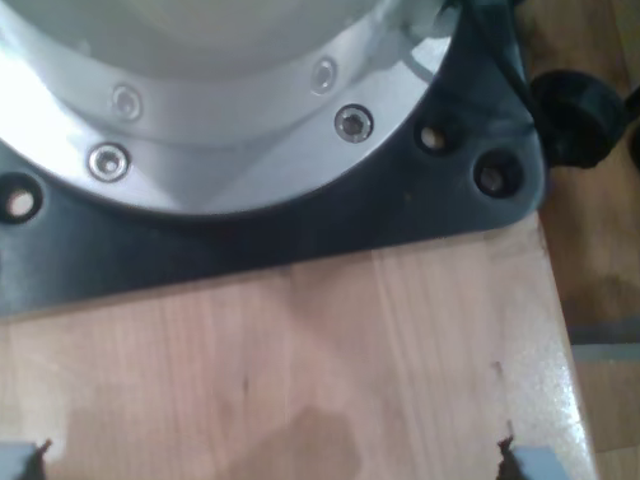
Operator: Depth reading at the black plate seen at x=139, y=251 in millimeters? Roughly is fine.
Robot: 172 mm
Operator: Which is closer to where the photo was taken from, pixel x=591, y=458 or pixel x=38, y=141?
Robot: Pixel x=38, y=141
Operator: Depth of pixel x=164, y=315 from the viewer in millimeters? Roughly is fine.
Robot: 177 mm
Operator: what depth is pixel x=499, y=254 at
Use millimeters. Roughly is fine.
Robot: 189 mm
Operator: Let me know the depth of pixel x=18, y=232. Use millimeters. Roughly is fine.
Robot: 169 mm
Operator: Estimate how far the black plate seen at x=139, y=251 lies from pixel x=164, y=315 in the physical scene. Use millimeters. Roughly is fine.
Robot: 16 mm
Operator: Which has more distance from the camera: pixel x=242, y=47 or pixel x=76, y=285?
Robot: Pixel x=76, y=285
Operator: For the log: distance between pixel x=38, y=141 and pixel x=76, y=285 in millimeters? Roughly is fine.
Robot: 33 mm
